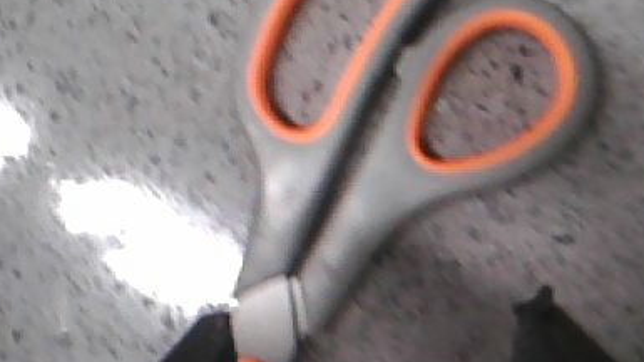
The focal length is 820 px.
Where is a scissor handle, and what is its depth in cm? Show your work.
Position in the image: (301, 156)
Opposite edges: (251, 37), (370, 104)
Span in pixels = sqrt((370 - 251)^2 + (104 - 37)^2) = 137 px
True span: about 3.2 cm
Distance = focal length * true span / span in pixels = 820 * 3.2 / 137 = 19.2 cm
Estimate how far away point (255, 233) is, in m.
0.192
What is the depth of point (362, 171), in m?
0.188
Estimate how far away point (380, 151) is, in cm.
18.8
